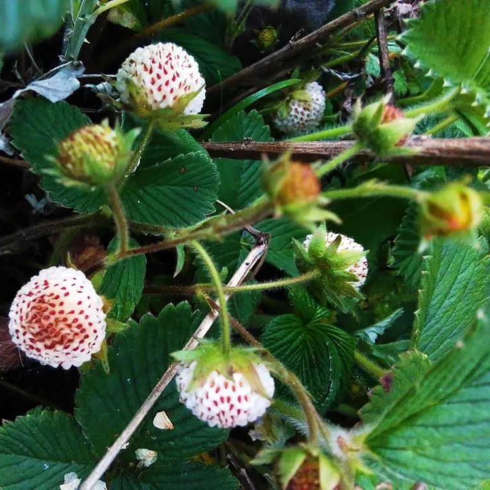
Operator: Does the serrated green leaf at (138,383) measure less than 0.011 m from side to side? Answer yes or no.
Robot: no
Operator: Distance of the white berry with red seeds at (57,318) from the lens?
Robot: ~0.145 m
Operator: The white berry with red seeds at (57,318) width?
Robot: ~0.016 m
